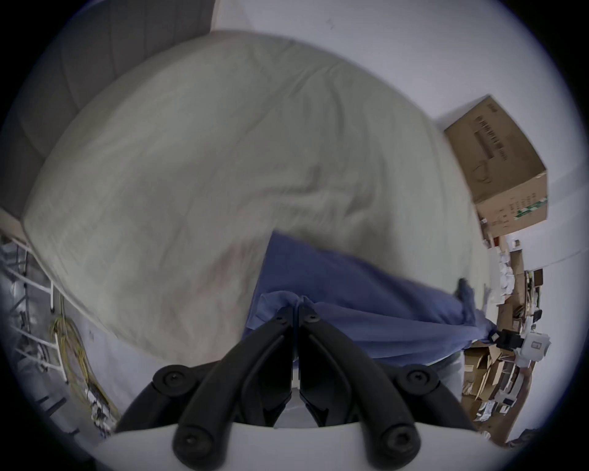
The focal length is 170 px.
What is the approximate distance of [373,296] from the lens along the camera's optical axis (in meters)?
0.20

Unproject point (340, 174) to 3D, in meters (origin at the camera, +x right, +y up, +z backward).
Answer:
(0.068, 0.093, -0.243)

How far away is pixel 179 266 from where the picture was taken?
0.15m

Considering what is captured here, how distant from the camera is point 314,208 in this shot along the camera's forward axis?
0.21 meters

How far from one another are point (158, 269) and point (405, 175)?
1.442 feet

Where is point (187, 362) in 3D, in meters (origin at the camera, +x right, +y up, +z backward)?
(-0.108, -0.128, -0.123)

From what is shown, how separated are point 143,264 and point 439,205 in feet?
1.87

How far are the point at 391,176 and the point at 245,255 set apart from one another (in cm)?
29.2

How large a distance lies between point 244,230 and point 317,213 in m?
0.09

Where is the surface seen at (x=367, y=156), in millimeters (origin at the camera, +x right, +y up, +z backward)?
(133, 146, -279)

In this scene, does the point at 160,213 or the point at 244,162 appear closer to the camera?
the point at 160,213

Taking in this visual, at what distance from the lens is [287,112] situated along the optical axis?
0.25 m

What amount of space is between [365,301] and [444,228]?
1.033 ft

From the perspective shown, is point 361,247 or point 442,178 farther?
point 442,178

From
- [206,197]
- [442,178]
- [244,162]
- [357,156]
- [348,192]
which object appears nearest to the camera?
[206,197]

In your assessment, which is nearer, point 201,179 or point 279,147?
point 201,179

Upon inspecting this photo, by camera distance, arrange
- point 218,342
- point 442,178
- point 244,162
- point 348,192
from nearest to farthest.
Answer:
point 218,342
point 244,162
point 348,192
point 442,178

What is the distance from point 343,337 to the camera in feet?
0.23

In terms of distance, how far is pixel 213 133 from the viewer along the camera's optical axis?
19.9cm

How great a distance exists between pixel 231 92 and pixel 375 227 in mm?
338

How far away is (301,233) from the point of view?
198 mm

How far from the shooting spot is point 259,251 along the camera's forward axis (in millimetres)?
178

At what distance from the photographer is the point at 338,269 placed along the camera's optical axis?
0.20m
